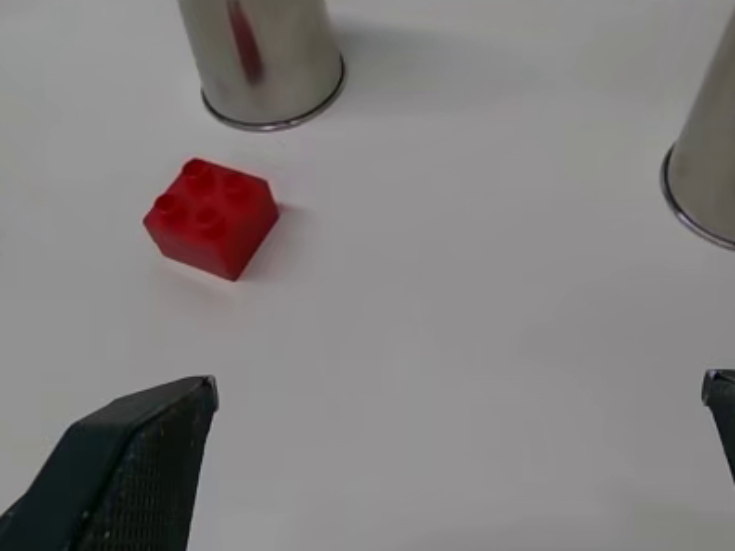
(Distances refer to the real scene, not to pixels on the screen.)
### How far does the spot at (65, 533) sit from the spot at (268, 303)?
17.9 cm.

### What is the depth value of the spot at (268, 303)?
24.0 cm.

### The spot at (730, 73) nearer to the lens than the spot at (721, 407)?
No.

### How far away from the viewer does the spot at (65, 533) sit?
6.1 cm.

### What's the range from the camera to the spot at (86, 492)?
6.5 cm.

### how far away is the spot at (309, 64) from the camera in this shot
27.3 cm.

